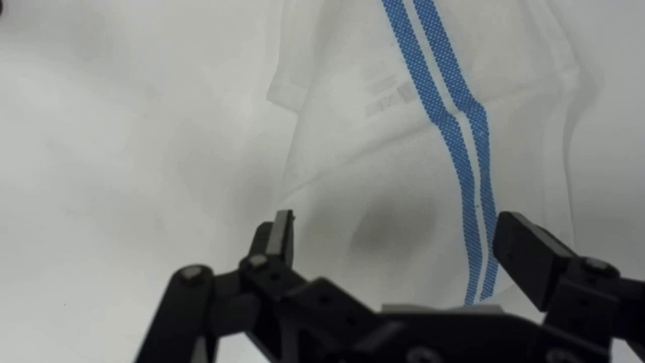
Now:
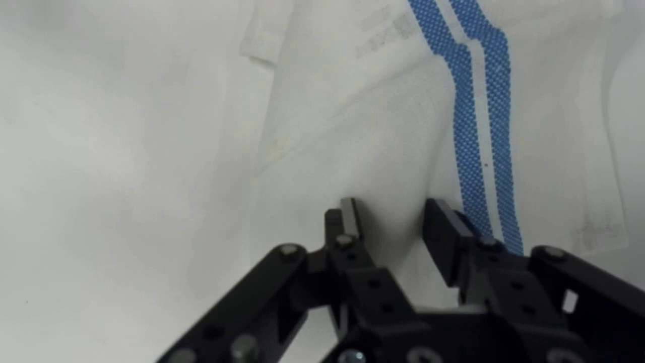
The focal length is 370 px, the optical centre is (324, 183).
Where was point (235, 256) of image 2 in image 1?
hidden
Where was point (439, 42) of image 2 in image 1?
[433, 108]
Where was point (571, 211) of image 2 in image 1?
hidden
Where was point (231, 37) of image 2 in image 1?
[259, 82]
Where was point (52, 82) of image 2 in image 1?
[95, 112]
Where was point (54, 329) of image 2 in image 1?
[89, 326]
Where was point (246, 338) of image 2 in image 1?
on the gripper
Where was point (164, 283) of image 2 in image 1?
hidden
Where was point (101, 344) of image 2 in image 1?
[132, 339]
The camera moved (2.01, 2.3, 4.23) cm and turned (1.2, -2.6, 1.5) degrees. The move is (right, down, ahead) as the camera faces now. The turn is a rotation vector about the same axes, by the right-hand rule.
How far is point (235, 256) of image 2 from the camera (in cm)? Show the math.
In image 1: hidden, so can't triangulate
Estimated depth ~ 23.9 cm
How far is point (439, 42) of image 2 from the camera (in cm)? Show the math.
In image 1: (433, 108)
Lens distortion: small
Corrected for the turn = (433, 108) rotated by (-1.2, 2.6, -1.5) degrees = (449, 112)
Disparity in y = 112 - 42 = 70 px
Pixels from centre = 112 - 183 = -71 px
Depth = (focal length * move down - pixels from centre * move ahead) / disparity = (370 * 2.3 - (-71) * 4.23) / 70 = (851 - (-300.33)) / 70 = 1151.33 / 70 = 16.4 cm
